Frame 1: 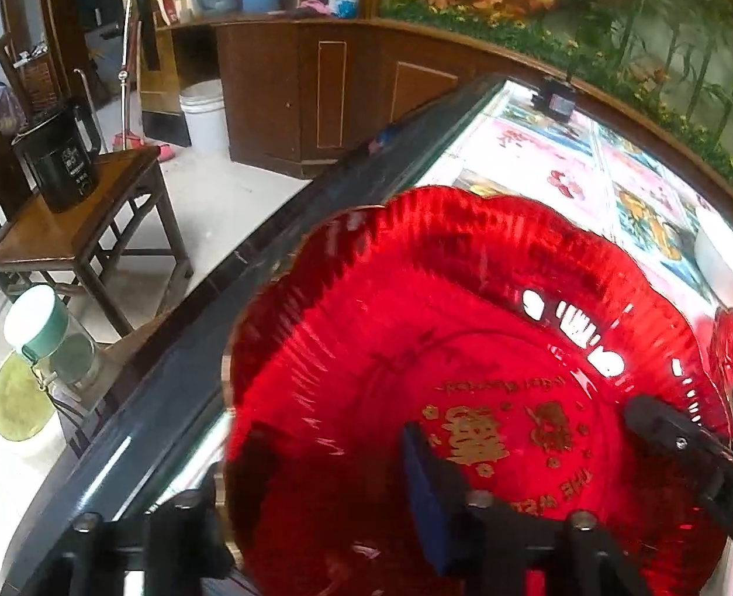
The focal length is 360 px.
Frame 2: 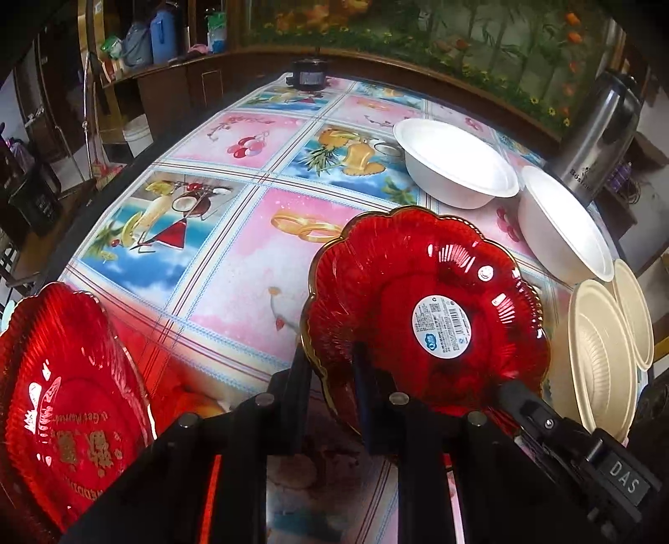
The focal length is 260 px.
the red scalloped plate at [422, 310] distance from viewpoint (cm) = 15.5
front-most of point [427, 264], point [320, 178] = point [427, 264]
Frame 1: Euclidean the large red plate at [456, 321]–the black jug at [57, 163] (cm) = 84.4
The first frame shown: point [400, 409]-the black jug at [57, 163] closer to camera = point [400, 409]
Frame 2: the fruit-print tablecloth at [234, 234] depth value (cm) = 17.3
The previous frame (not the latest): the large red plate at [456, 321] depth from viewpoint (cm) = 16.2
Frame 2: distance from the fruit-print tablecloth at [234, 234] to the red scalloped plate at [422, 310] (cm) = 13.8
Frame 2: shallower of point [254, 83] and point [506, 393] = point [506, 393]
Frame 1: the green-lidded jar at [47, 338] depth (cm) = 20.4
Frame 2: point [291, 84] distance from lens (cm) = 34.9
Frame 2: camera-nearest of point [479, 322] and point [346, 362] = point [346, 362]
